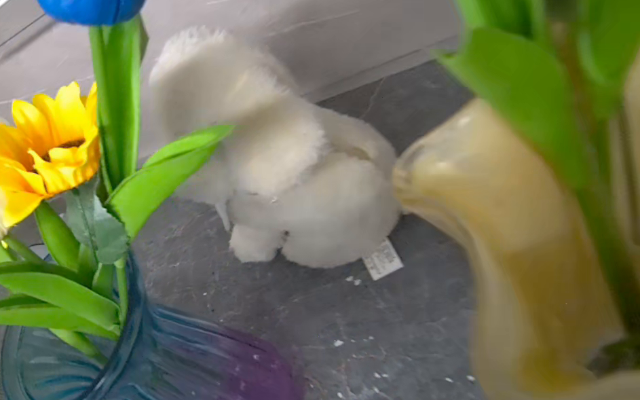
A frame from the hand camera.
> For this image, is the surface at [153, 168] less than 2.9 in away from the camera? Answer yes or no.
no
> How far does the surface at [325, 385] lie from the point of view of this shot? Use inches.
~15 in
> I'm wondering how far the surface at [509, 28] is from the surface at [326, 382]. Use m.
~0.30 m
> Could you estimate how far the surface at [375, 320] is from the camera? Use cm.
~40 cm
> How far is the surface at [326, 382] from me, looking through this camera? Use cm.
~38 cm
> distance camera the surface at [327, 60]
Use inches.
~21 in
